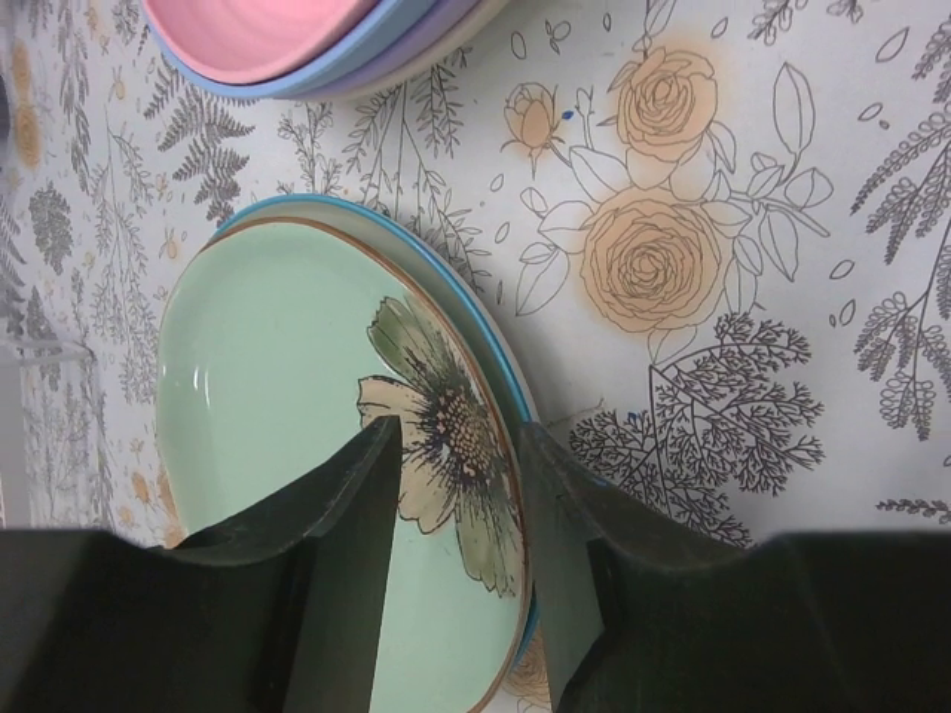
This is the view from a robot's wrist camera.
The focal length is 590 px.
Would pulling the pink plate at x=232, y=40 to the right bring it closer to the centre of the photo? yes
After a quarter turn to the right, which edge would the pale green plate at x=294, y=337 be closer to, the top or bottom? top
